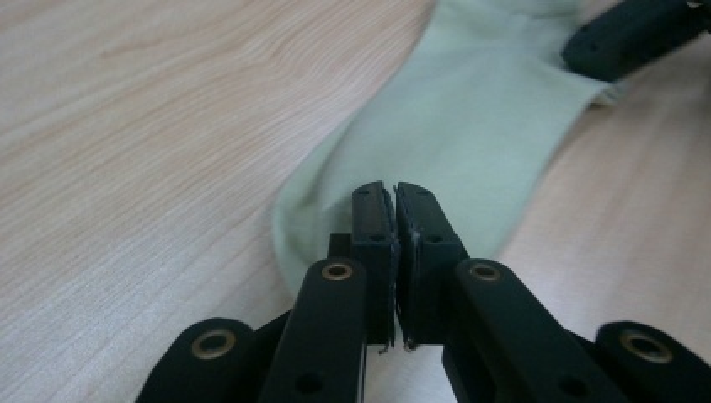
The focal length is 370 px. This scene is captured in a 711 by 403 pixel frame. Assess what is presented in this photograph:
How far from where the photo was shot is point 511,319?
6.0 cm

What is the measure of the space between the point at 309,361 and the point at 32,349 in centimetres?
10.8

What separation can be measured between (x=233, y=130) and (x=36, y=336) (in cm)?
9.2

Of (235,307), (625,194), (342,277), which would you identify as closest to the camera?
(342,277)

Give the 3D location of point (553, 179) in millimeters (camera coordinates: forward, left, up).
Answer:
(154, -84, 9)

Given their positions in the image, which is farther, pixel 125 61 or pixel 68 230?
pixel 125 61

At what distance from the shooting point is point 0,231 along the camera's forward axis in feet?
0.400

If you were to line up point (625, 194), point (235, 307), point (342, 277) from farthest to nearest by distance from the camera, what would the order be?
point (625, 194) > point (235, 307) > point (342, 277)

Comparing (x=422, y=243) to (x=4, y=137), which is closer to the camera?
(x=422, y=243)

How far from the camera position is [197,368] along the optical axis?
0.054 metres

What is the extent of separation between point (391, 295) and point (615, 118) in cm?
15.9

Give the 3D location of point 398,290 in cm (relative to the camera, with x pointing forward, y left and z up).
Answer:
(8.7, -1.0, -2.1)

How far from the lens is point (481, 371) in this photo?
0.064 metres

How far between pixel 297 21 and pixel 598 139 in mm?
151

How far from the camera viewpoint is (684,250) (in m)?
0.146

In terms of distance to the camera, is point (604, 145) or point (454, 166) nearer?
point (454, 166)

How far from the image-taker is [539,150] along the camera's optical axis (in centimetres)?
15.2

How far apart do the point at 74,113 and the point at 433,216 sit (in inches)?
5.74

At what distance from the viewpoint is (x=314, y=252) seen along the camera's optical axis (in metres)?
0.116

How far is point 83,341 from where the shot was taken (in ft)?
0.363

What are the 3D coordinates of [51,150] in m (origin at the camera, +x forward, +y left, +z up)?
(0.135, 0.114, 0.019)

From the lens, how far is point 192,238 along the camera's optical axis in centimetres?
12.7

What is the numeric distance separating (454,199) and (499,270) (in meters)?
0.060
